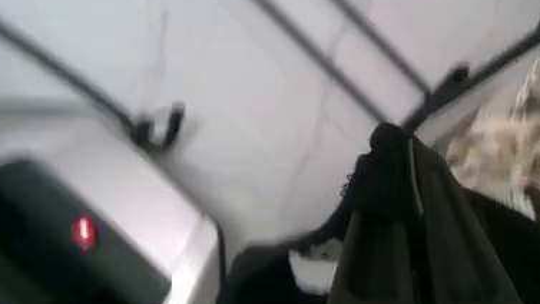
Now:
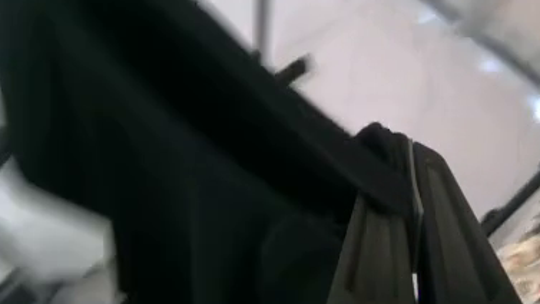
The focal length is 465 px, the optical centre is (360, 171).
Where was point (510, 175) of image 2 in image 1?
[485, 26]
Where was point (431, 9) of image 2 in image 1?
out of view
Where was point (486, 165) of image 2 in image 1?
[460, 11]
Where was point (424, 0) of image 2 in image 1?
out of view
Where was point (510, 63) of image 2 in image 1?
out of view
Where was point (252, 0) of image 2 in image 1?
out of view
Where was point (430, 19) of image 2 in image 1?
out of view
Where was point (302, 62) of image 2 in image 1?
out of view
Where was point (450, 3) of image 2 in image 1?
out of view
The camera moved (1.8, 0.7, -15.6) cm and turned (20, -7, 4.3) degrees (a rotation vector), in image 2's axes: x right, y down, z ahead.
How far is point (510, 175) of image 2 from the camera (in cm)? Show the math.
Match in image 1: (485, 26)
Lens distortion: small
With the camera's turn undone = (485, 26) rotated by (-20, 7, -4.3) degrees = (536, 180)
Shift in x = 536 − 510 = 26 px
Pixels from centre = 536 − 360 = 176 px
Depth = (focal length × move right − pixels from centre × move ahead) / shift = (465 × 1.8 − 176 × (-15.6)) / 26 = (837 − (-2745.6)) / 26 = 3582.6 / 26 = 137.8 cm
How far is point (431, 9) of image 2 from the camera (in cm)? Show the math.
Match in image 1: out of view, so can't triangulate
Depth ≈ 172.0 cm
